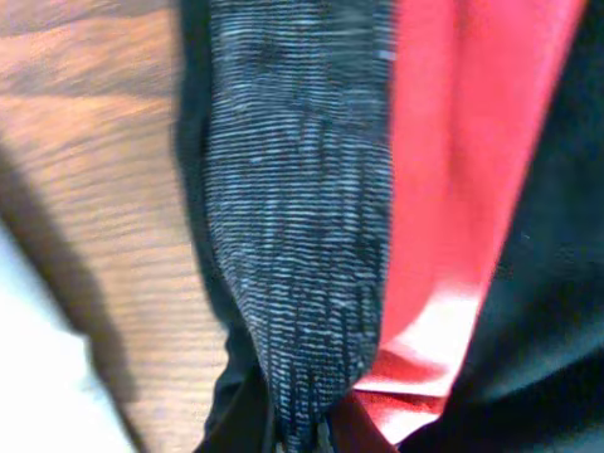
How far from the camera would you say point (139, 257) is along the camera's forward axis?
0.386 ft

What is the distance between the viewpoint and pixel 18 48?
10.4 centimetres

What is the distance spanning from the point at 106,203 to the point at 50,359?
5.6cm

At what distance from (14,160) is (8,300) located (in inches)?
1.69

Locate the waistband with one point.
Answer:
(292,227)

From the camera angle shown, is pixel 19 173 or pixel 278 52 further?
pixel 19 173

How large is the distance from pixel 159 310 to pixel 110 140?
0.168 ft

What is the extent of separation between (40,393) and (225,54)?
0.123 m

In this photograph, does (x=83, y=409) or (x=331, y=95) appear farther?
(x=83, y=409)

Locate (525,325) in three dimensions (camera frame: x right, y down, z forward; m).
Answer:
(0.054, 0.024, 0.099)

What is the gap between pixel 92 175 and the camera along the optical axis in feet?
0.367

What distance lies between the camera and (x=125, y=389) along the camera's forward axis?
0.139m

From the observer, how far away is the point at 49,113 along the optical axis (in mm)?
109

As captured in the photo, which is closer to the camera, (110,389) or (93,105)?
(93,105)

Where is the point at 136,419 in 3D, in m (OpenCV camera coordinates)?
(-0.059, 0.069, 0.143)

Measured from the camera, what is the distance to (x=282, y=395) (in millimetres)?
72

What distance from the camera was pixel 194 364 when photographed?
0.415 ft

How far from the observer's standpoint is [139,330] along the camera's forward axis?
0.128m
